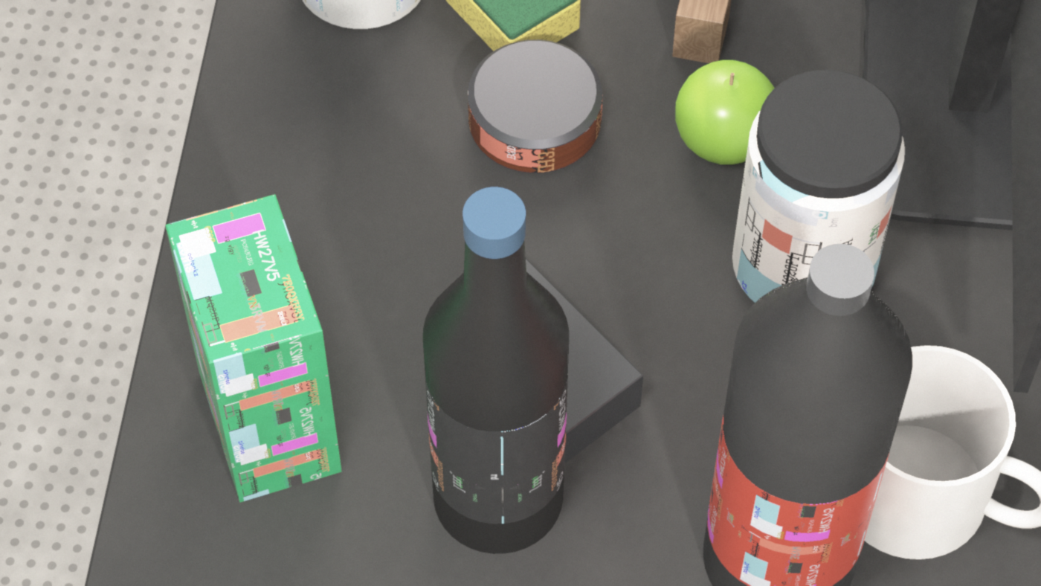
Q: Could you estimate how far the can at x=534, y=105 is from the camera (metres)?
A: 1.50 m.
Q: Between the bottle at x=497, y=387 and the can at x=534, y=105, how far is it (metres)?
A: 0.33 m.
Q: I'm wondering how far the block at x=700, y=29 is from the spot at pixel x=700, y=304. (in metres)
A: 0.19 m.
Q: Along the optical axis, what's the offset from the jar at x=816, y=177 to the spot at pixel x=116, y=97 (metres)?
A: 1.24 m.
